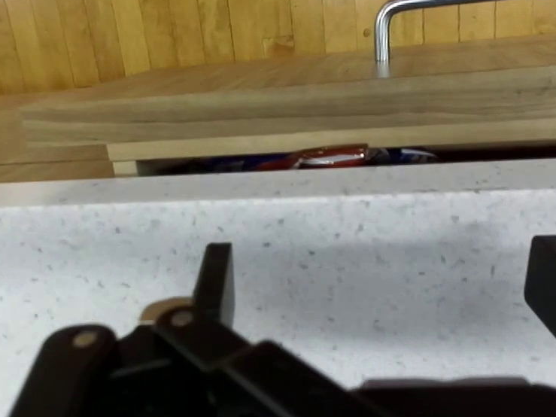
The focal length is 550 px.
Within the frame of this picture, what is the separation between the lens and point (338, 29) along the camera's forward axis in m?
0.957

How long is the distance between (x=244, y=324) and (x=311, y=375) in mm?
122

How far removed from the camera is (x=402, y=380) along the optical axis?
206mm

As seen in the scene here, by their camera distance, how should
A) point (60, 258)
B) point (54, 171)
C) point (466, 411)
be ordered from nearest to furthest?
point (466, 411)
point (60, 258)
point (54, 171)

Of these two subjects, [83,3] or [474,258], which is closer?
[474,258]

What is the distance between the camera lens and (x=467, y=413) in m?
0.091

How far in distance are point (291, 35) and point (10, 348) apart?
83.7 centimetres

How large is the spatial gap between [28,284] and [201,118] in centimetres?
15.8

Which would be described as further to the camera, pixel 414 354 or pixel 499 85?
pixel 499 85

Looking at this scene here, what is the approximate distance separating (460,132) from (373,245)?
158mm

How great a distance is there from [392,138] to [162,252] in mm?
173

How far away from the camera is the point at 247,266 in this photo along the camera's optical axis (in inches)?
7.95

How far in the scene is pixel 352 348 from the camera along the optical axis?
20.5 cm

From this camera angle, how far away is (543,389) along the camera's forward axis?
97mm

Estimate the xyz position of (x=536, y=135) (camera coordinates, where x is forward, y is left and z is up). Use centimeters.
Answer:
(31.0, -14.5, 4.1)

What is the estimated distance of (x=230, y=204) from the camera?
19.6 cm

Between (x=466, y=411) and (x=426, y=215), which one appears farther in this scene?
(x=426, y=215)

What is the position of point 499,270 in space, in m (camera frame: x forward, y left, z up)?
(0.184, -0.073, -0.021)

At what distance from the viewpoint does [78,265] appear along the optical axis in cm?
21.6

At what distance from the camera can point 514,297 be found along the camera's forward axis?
0.611 ft

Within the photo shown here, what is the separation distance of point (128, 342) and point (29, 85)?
1143 millimetres

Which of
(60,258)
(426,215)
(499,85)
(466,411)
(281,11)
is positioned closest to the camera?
(466,411)

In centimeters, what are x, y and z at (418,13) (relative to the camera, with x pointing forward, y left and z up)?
(92.3, -23.5, 32.6)
